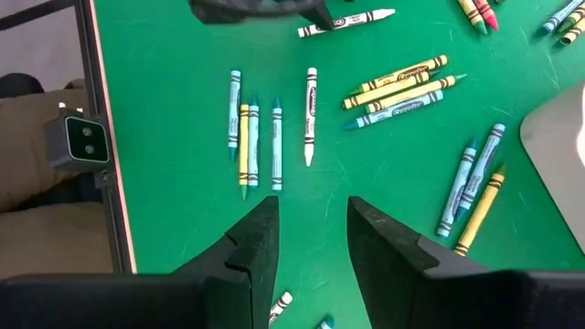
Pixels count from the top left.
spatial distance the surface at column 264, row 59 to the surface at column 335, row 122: 3.8 inches
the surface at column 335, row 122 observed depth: 10.9 inches
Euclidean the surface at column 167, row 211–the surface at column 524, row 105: 13.4 inches
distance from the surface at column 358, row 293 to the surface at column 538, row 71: 9.7 inches
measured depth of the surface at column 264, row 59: 11.7 inches
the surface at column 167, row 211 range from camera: 11.6 inches
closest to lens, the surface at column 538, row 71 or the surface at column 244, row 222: the surface at column 244, row 222
